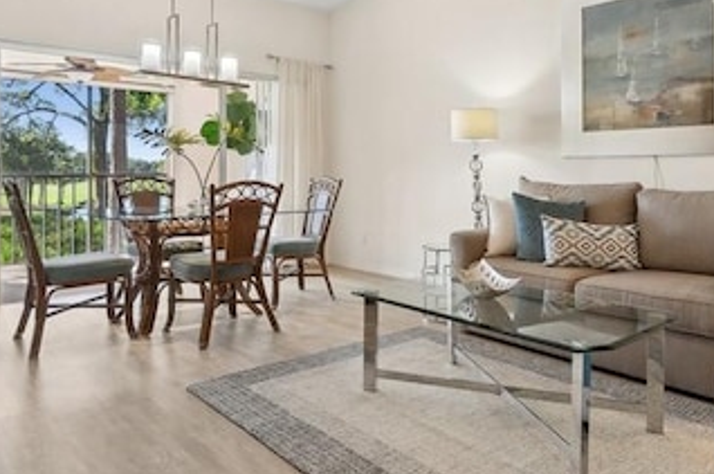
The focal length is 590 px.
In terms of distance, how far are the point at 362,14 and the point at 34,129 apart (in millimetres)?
3617

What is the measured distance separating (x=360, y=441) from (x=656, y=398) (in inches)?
45.0

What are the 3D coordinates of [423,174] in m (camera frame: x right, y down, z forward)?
(0.62, -0.58, 5.28)

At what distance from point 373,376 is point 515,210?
4.97 feet

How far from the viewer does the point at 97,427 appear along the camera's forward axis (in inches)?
101

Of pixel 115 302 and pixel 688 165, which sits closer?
pixel 688 165

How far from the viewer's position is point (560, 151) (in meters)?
4.16

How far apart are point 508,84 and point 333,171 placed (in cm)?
243

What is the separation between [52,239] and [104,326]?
2819 millimetres

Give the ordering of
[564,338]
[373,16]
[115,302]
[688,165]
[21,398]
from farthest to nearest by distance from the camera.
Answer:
[373,16]
[115,302]
[688,165]
[21,398]
[564,338]

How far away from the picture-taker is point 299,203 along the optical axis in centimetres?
616

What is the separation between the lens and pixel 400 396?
2.74 m

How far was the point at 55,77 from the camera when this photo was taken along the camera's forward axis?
6.53m

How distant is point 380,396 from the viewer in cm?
276

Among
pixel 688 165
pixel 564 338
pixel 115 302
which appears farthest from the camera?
pixel 115 302

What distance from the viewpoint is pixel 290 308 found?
4.48m

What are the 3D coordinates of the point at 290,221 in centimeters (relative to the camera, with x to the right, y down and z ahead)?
(-64, -19, 622)

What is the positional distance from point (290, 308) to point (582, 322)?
2.58 metres

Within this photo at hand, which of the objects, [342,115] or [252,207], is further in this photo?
[342,115]

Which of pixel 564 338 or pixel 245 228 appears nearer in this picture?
pixel 564 338

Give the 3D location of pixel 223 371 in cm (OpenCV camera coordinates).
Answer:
(-64, 66, 316)

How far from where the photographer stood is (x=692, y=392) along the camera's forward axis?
2638mm

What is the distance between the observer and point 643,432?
2.29 meters
